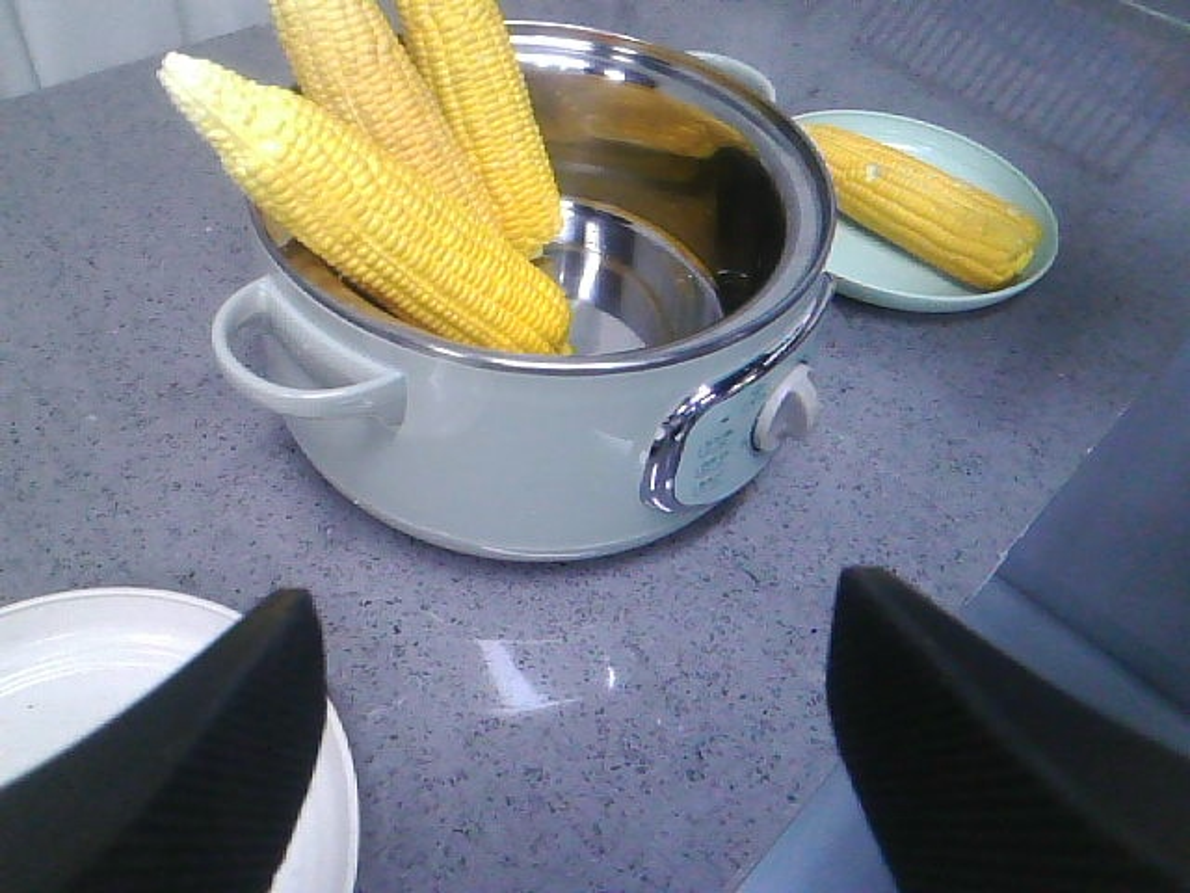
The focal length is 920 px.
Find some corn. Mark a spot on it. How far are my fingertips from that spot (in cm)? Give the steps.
Where the fingertips would meet: pixel (572, 639), depth ≈ 12.0 cm
Corn: pixel (361, 209), depth ≈ 32.3 cm
Ahead = object depth - fingertip depth = 32.3 - 12.0 = 20.3 cm
Right of the fingertips ≈ -7.3 cm
Down from the fingertips ≈ -10.0 cm
Total distance = sqrt(ahead^2 + right^2 + down^2) = sqrt(20.3^2 + (-7.3)^2 + (-10.0)^2) = 23.8 cm
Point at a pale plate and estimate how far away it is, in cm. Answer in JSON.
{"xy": [84, 652], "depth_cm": 35.1}
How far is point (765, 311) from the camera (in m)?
0.334
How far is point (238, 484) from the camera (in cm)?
42.6
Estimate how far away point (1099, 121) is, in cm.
72.4
